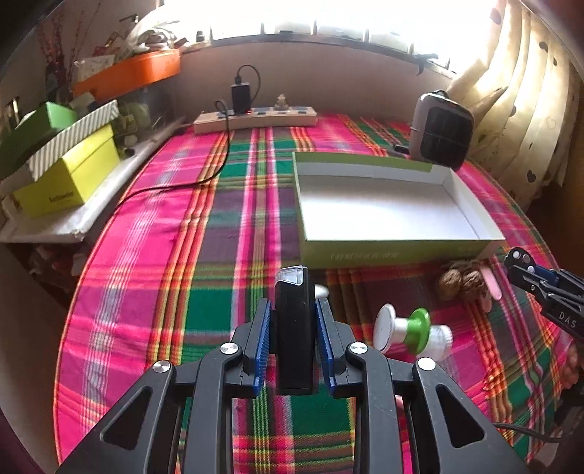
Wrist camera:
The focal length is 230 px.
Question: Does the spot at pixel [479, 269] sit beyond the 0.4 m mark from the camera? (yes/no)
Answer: No

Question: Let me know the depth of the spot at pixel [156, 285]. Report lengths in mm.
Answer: About 170 mm

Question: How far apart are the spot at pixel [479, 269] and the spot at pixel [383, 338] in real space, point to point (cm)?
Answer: About 13.7 cm

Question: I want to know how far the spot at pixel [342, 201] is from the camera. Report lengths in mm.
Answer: About 245 mm

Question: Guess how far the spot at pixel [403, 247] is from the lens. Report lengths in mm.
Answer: About 167 mm

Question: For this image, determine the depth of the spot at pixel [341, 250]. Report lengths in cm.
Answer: About 16.8 cm

